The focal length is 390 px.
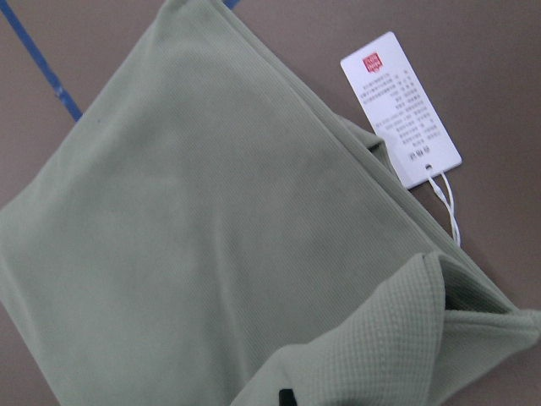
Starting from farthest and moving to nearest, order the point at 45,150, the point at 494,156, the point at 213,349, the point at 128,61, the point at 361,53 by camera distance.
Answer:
1. the point at 45,150
2. the point at 128,61
3. the point at 213,349
4. the point at 361,53
5. the point at 494,156

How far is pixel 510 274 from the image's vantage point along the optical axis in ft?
0.798

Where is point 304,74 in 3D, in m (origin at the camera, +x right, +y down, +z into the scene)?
(0.024, -0.093, 0.284)

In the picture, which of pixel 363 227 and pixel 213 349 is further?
pixel 213 349

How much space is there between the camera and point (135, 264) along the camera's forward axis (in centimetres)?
32.0

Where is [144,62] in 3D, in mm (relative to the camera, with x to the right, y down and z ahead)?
(-104, -114, 321)

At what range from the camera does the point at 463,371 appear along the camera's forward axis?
0.777 ft

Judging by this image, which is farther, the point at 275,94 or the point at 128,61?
the point at 128,61

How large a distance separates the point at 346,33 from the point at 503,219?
0.534 ft

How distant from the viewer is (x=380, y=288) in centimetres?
17.8

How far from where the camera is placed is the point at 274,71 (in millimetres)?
288

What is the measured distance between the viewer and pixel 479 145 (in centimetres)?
25.0

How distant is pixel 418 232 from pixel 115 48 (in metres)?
0.283

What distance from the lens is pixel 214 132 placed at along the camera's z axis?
0.989 ft

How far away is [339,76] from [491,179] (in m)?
0.122

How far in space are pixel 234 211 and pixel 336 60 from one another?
132 mm

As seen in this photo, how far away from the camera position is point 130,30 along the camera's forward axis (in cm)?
32.6

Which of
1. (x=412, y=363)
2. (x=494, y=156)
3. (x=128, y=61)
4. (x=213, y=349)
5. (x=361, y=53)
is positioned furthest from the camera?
(x=128, y=61)

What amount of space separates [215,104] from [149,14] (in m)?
0.100

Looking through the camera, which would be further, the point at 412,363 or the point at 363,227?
the point at 363,227

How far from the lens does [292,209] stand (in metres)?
0.281

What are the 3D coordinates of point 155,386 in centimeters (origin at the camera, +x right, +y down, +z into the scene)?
(-9.3, 14.9, 31.4)

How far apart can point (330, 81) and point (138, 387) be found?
0.934 ft
